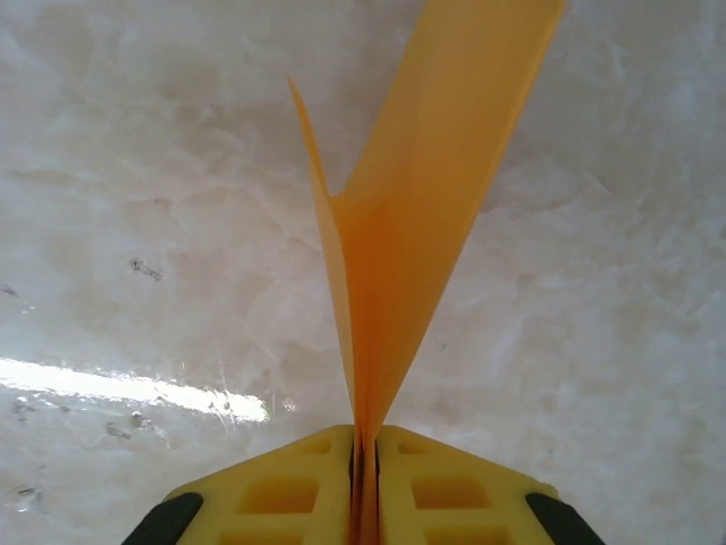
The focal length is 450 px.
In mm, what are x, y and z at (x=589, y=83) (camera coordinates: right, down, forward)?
(119, -102, 232)

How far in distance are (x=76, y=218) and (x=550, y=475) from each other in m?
0.295

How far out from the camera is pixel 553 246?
0.246 metres

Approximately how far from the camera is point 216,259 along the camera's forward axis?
0.198 m

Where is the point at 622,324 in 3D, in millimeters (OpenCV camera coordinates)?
(158, 29, 271)

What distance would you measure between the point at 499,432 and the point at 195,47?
24.9cm

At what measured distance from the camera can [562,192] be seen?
0.789 feet

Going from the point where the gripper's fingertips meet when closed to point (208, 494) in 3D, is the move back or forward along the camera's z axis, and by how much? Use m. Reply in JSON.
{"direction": "back", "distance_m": 0.029}

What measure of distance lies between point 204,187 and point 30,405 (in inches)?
4.68

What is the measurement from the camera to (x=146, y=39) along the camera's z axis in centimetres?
17.4

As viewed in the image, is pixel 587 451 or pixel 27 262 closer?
pixel 27 262

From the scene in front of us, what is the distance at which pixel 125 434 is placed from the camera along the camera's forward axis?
0.201m

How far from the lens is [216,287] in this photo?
0.656 ft

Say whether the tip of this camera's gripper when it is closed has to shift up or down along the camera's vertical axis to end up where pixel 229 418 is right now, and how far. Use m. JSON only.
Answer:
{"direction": "down", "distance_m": 0.032}

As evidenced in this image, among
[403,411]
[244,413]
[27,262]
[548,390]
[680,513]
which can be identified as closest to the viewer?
[27,262]

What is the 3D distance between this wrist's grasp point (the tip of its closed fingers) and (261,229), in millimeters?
130

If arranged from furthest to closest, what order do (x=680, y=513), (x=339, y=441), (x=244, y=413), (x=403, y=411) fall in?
(x=680, y=513)
(x=403, y=411)
(x=244, y=413)
(x=339, y=441)

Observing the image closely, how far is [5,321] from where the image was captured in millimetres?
179

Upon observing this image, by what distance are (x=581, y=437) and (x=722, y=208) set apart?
168 millimetres

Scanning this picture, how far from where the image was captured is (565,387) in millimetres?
268

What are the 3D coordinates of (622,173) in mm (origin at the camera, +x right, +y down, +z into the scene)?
(146, -59, 249)

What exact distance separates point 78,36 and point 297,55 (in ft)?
0.273

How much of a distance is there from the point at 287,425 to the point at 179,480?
0.057 metres

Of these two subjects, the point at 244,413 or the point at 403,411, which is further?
the point at 403,411

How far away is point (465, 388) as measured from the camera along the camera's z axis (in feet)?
0.814

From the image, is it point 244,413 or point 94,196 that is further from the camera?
point 244,413

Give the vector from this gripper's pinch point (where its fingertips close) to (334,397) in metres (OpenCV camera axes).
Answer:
(-0.015, 0.026, 0.134)
